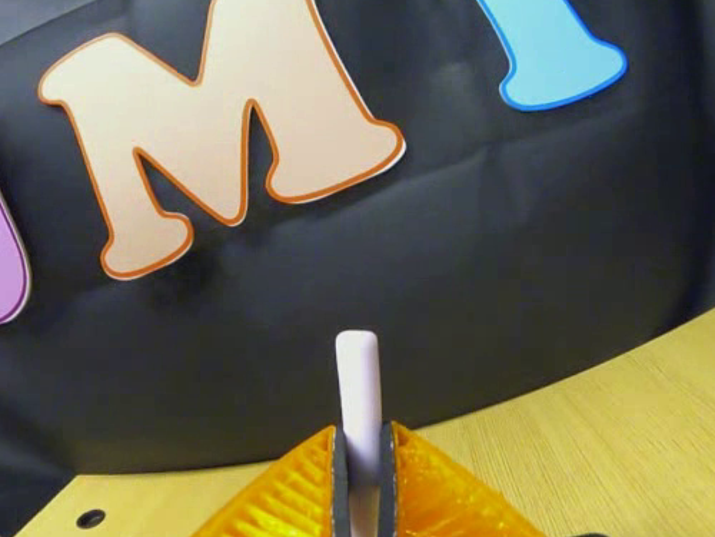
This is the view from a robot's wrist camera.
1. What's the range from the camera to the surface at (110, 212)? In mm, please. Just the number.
444
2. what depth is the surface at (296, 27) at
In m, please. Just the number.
0.402
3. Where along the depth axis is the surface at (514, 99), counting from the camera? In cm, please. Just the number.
42.3
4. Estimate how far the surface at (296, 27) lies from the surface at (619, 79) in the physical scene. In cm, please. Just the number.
36.4
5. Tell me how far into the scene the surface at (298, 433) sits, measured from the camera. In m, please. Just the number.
0.526
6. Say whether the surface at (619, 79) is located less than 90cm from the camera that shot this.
yes
